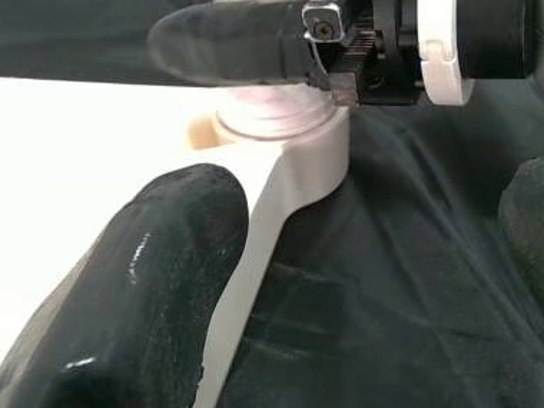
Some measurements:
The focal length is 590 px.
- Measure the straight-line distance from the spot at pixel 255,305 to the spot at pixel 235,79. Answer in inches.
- The spot at pixel 255,305 and the spot at pixel 235,79 are 3.1 inches apart.
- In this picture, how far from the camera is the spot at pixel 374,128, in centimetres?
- The z-distance from the camera to the spot at pixel 374,128 is 26.0 centimetres.
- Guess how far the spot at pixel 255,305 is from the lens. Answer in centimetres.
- Looking through the camera, the spot at pixel 255,305 is about 21.0 centimetres away.
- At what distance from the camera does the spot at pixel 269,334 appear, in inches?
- The spot at pixel 269,334 sits 7.8 inches from the camera.
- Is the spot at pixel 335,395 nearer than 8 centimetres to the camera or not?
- No
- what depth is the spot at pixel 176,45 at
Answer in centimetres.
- The depth of the spot at pixel 176,45 is 19.8 centimetres.
